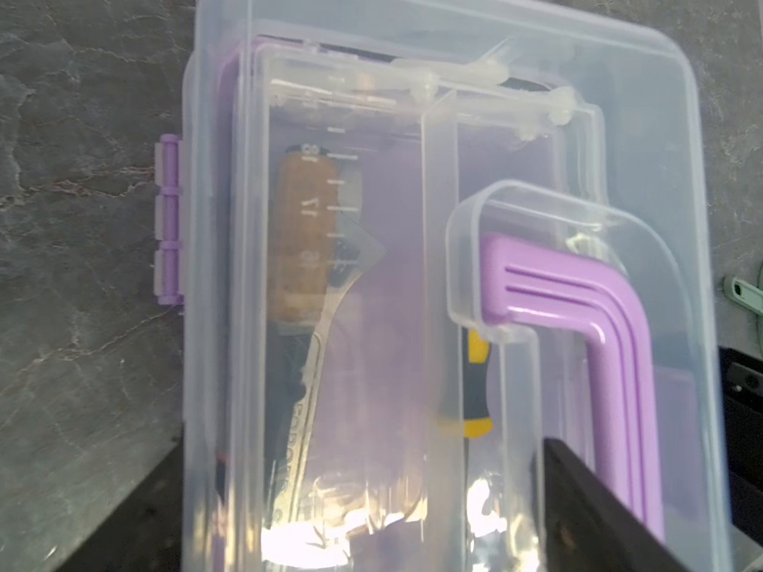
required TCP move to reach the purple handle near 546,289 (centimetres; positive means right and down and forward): (+4.9, -3.1, +2.4)
